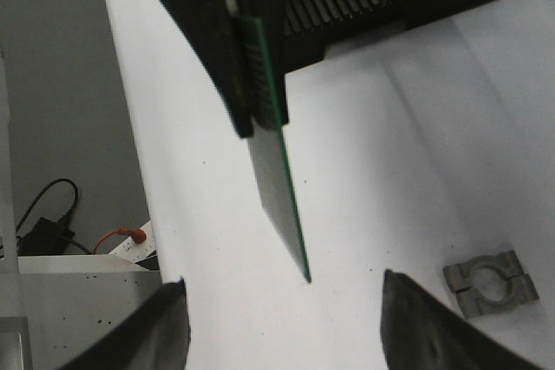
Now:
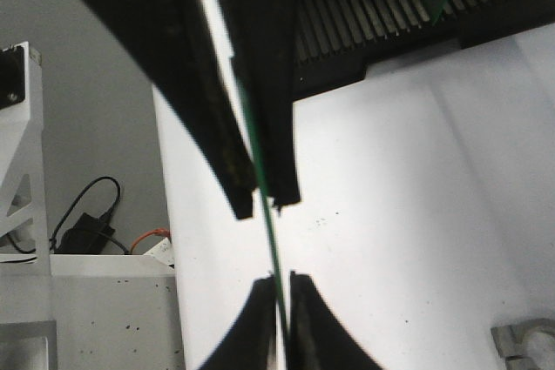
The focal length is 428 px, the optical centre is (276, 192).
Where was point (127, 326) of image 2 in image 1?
[99, 321]
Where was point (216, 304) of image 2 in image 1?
[197, 270]
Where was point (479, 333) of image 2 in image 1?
[434, 274]
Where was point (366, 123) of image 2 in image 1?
[326, 99]
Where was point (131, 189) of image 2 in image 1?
[89, 190]
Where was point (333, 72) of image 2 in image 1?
[294, 53]
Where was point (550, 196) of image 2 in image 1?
[487, 154]
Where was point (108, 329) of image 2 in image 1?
[80, 323]
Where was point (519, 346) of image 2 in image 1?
[466, 280]
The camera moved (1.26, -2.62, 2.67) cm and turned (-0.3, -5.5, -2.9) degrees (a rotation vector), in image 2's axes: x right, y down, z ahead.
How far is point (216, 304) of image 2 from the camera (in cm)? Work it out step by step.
Match in image 1: (197, 270)
Lens distortion: small
Corrected for the turn = (197, 270) rotated by (0.3, 5.5, 2.9) degrees = (235, 264)
Shift in y = 264 - 304 = -40 px
Pixels from centre = 264 - 192 = 72 px
Depth = (focal length · move down - pixels from centre · move ahead) / shift = (428 · (-2.62) - 72 · 2.67) / (-40) = (-1121.36 - 192.24) / (-40) = -1313.6 / (-40) = 32.8 cm
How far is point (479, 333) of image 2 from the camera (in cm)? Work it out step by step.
Match in image 1: (434, 274)
Lens distortion: small
Corrected for the turn = (434, 274) rotated by (0.3, 5.5, 2.9) degrees = (478, 284)
Shift in y = 284 - 333 = -49 px
Pixels from centre = 284 - 192 = 92 px
Depth = (focal length · move down - pixels from centre · move ahead) / shift = (428 · (-2.62) - 92 · 2.67) / (-49) = (-1121.36 - 245.64) / (-49) = -1367 / (-49) = 27.9 cm
